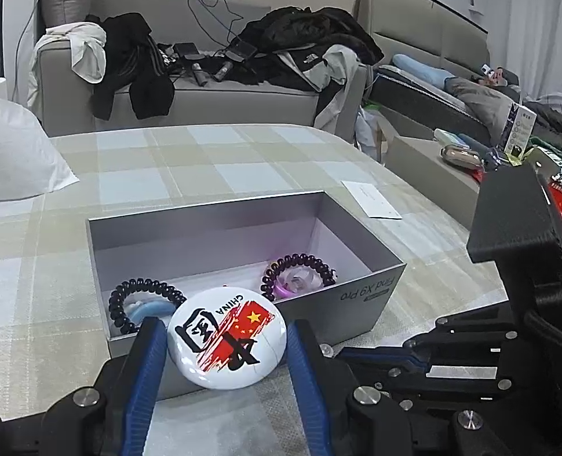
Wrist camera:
Which has the larger depth value, the spot at column 155, row 211 or the spot at column 147, row 74? Answer in a sentence.
Of the spot at column 155, row 211 and the spot at column 147, row 74, the one sitting further away is the spot at column 147, row 74.

distance from camera to the spot at column 105, row 193? Answer in a sentence.
The camera is separated from the spot at column 105, row 193 by 33.7 centimeters.

How far does the spot at column 279, row 442 lie from the point of view of this shot? Answer in a sentence.
The spot at column 279, row 442 lies at roughly 16.8 centimeters from the camera.

